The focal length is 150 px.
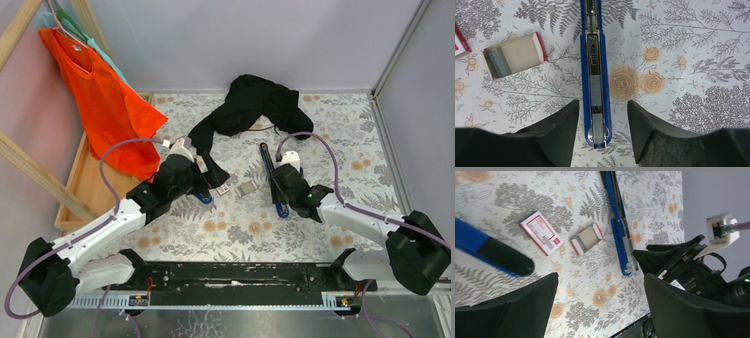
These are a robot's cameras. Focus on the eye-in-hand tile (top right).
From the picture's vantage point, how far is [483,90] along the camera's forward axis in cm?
19.5

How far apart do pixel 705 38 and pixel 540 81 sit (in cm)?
23.1

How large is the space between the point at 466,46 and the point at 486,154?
21.4 centimetres

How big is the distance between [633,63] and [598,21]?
7.1 cm

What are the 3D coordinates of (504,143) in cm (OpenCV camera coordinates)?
(-3.0, 1.7, 4.4)

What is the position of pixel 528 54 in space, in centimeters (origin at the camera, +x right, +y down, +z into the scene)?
(-9.7, -3.9, 19.3)

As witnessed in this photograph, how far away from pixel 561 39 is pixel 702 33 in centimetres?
19.1

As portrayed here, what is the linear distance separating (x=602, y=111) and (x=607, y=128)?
24 millimetres

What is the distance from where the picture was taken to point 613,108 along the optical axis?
0.675 feet

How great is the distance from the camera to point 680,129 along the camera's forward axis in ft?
0.255

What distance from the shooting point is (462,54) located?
0.608 feet

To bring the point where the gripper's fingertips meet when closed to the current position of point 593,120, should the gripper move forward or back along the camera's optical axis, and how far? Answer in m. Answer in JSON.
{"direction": "forward", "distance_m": 0.022}

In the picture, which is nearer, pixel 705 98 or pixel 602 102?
pixel 602 102

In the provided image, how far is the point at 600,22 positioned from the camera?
171 mm

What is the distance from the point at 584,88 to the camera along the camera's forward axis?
0.187m

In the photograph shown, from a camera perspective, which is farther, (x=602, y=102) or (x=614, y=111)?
(x=614, y=111)

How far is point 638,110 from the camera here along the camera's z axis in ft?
0.363

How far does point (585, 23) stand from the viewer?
0.168 m

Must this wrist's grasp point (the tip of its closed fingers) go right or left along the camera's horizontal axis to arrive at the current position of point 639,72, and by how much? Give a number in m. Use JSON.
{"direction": "right", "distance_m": 0.049}

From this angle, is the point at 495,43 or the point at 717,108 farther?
the point at 717,108

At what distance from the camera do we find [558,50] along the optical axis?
0.196m

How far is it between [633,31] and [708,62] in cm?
11.4

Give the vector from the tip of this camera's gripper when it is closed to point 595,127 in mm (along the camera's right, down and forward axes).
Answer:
(-9, 29, 21)

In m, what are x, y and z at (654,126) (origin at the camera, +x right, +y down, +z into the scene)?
(0.028, 0.023, 0.082)

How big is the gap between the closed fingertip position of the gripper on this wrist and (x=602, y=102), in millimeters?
24
